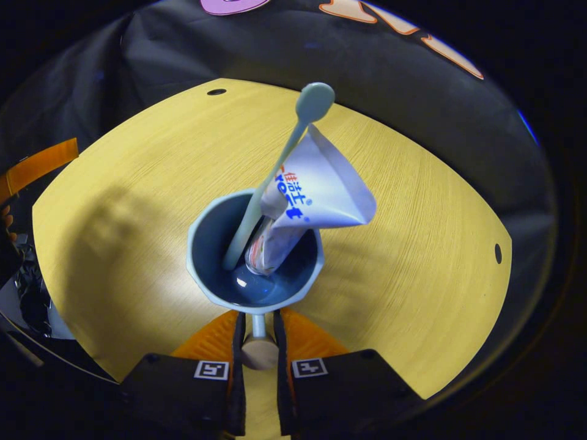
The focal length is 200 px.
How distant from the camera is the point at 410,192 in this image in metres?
0.33

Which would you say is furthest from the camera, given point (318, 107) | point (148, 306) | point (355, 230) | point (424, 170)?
point (424, 170)

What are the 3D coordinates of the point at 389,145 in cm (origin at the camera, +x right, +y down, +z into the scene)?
(23.6, -19.8, 39.4)

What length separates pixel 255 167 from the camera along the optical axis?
1.014 ft

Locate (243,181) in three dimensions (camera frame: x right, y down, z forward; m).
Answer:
(-0.077, -0.068, 0.291)

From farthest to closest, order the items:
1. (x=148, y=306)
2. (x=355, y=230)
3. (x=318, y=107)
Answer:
(x=355, y=230)
(x=148, y=306)
(x=318, y=107)

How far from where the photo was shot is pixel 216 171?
11.78 inches

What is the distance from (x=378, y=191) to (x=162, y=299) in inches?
14.71

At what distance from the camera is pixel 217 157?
1.035 ft

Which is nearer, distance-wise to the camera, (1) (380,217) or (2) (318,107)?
(2) (318,107)

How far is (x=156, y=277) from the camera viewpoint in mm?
195

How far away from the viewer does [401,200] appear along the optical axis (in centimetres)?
31.7

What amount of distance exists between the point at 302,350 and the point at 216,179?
0.29 meters

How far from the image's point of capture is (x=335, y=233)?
0.853 ft

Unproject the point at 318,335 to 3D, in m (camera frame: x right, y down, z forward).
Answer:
(0.018, 0.075, 0.095)

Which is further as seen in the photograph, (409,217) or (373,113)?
(373,113)

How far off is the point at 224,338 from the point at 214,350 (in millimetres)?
14

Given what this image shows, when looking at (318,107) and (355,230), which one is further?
(355,230)

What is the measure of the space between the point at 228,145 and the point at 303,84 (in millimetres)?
350

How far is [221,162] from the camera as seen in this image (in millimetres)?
309

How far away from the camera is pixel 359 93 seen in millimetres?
392

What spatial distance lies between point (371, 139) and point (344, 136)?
0.07 metres

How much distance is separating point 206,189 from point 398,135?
48.2cm
